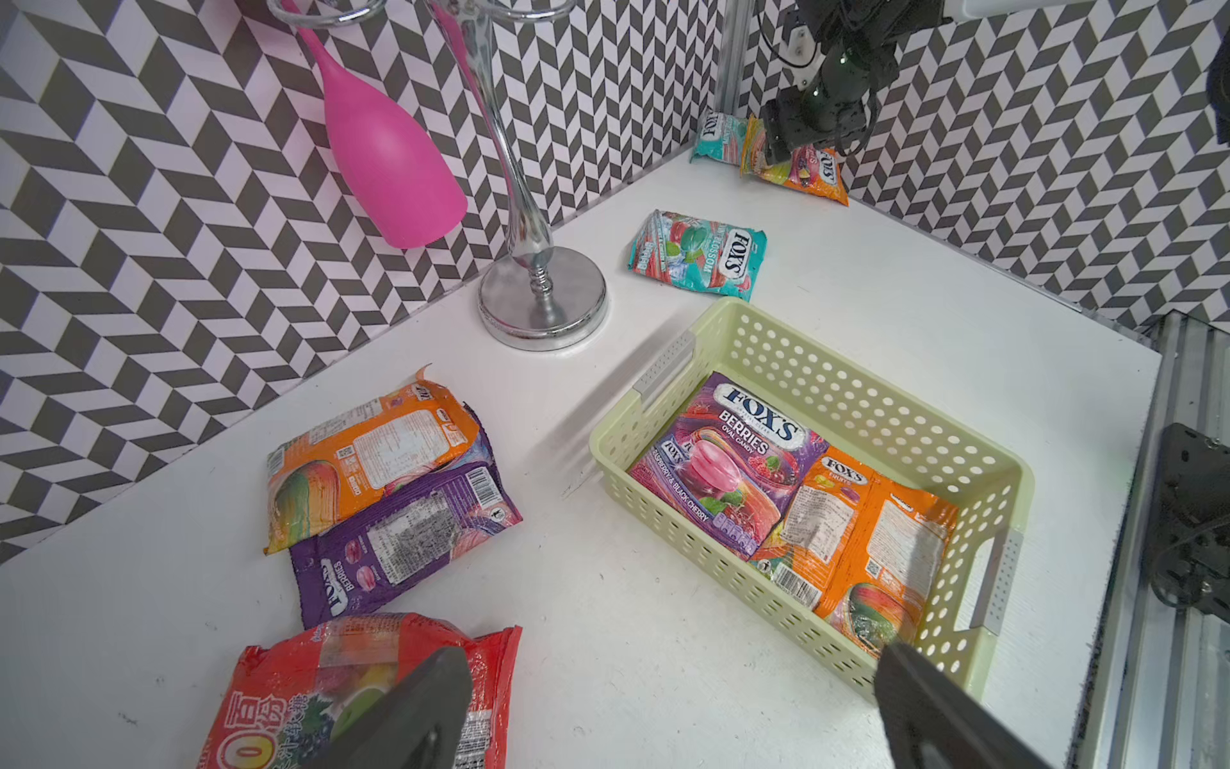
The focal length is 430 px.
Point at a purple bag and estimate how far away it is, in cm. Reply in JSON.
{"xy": [391, 546], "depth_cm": 34.1}
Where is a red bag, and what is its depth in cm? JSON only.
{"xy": [305, 684], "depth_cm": 26.3}
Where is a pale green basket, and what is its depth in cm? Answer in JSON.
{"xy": [890, 430], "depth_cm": 38.7}
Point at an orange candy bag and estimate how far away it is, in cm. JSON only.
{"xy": [399, 436], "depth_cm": 36.4}
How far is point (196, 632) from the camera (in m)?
0.326
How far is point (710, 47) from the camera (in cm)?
65.1
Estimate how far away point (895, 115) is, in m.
0.614
